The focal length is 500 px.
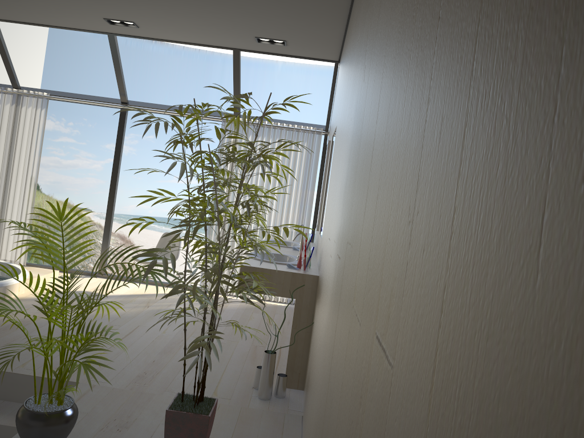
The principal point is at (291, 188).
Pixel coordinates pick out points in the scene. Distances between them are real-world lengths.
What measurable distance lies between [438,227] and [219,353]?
12.0 ft

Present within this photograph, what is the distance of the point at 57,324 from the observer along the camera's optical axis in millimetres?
2223

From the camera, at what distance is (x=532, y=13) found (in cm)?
35

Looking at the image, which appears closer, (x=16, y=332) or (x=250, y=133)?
(x=16, y=332)

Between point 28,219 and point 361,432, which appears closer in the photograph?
point 361,432

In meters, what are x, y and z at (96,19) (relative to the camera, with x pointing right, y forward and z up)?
(-1.95, 5.01, 1.68)

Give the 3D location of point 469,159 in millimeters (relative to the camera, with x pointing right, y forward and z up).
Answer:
(158, 450, 26)

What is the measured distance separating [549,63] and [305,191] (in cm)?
561

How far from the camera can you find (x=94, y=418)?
2.62 meters

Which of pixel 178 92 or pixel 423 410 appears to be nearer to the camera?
pixel 423 410

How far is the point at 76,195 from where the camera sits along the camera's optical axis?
15.1 m

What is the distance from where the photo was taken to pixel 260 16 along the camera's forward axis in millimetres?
4297

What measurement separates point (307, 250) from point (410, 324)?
414 cm

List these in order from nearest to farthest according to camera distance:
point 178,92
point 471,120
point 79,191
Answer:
point 471,120, point 79,191, point 178,92

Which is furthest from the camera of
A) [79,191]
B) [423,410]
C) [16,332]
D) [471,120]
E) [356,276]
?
[79,191]

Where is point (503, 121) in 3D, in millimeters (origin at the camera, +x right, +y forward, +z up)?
(159, 379, 50)

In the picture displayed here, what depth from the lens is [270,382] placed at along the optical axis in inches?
124

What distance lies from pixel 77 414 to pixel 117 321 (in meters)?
2.13

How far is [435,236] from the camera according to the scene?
53cm

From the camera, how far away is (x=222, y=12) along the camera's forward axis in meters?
4.31

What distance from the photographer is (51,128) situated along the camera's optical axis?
47.9ft

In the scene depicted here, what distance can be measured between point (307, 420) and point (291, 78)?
14.7 metres

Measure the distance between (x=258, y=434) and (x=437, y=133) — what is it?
8.34ft
